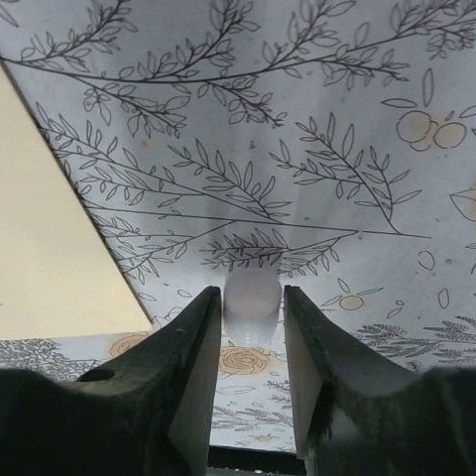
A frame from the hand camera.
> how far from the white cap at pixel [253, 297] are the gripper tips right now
0.6 centimeters
